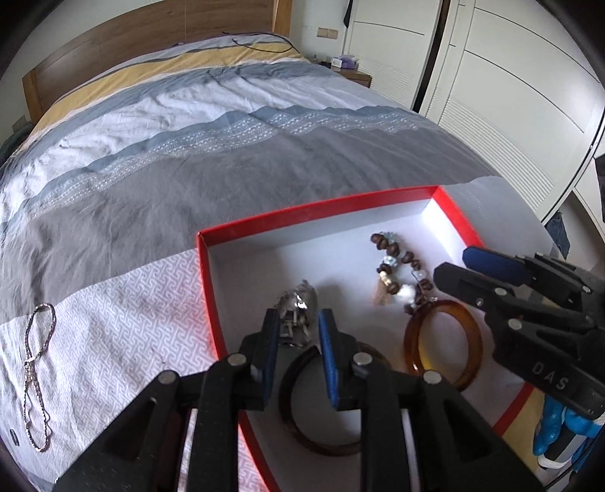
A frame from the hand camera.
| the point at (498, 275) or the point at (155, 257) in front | point at (498, 275) |
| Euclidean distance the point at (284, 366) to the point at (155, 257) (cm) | 12.8 |
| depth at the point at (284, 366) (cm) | 12.8 |
